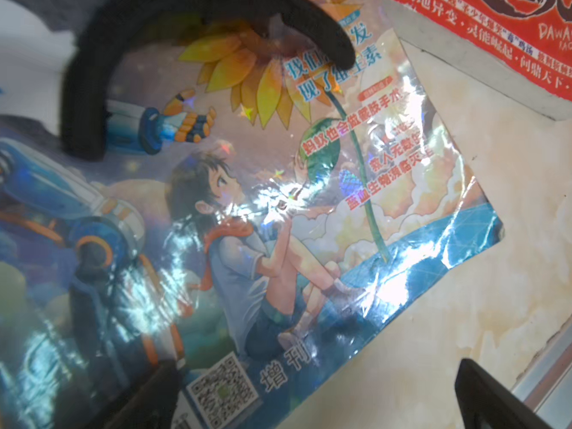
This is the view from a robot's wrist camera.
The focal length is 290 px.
(1) Must the jaws be moved left so they line up with the book at [267, 223]?
Solution: Yes
(2) fingertips to the book at [267, 223], forward component along the approach axis only?
Solution: 1.3 inches
